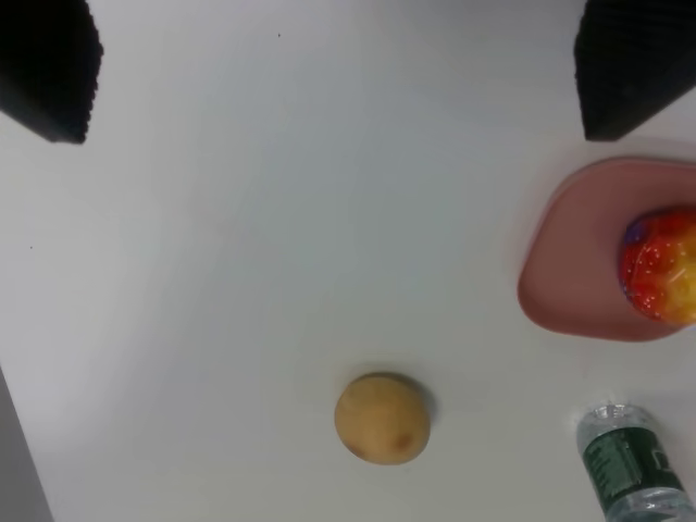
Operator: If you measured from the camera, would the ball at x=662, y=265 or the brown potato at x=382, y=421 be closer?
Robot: The ball.
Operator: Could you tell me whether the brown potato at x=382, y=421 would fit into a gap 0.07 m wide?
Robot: No.
